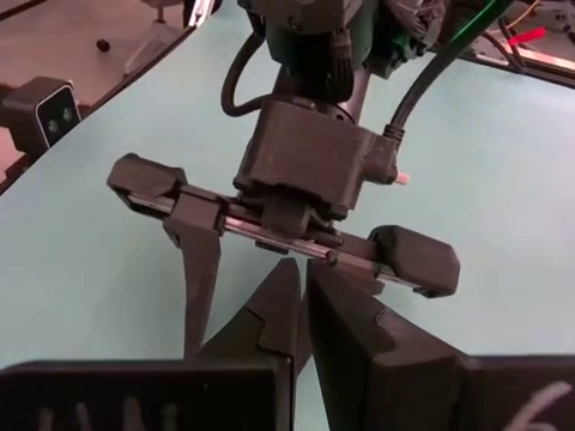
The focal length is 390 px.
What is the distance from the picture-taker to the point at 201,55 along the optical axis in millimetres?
478

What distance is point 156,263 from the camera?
251 mm

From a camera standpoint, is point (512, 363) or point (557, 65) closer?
point (512, 363)

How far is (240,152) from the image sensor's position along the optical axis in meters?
0.353

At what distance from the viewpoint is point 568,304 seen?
298 millimetres

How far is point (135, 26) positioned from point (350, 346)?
2.875 metres

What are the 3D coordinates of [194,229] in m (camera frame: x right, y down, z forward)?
(-0.045, 0.007, 0.186)

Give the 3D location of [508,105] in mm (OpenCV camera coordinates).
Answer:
(303, -150, 544)

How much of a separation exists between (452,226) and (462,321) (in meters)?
0.097

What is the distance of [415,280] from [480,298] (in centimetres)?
12.5

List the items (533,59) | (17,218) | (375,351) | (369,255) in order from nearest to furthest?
(375,351)
(369,255)
(17,218)
(533,59)

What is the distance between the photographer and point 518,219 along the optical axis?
364 mm

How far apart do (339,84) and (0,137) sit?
0.539 metres

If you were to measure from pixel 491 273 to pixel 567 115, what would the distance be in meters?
0.389

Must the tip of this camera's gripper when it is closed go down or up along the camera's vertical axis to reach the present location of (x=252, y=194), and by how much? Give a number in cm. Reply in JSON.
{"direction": "up", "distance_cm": 2.9}

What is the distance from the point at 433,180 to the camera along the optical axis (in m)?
0.384

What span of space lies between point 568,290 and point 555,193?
0.141 meters

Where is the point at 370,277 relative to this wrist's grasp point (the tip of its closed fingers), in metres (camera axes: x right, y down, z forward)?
(0.035, 0.012, 0.089)

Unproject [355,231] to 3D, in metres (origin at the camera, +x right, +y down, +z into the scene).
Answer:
(0.053, 0.013, 0.314)

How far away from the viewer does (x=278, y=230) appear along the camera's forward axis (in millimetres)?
190

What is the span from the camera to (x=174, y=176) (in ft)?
0.625

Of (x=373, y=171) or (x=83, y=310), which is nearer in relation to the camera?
(x=373, y=171)

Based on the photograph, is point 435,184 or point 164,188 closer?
point 164,188

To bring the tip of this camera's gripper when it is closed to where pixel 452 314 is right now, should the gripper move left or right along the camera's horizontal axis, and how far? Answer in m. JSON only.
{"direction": "right", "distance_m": 0.105}

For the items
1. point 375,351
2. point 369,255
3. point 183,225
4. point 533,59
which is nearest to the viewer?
point 375,351

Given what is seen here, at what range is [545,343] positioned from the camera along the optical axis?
10.49 inches

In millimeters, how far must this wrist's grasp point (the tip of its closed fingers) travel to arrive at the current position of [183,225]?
96
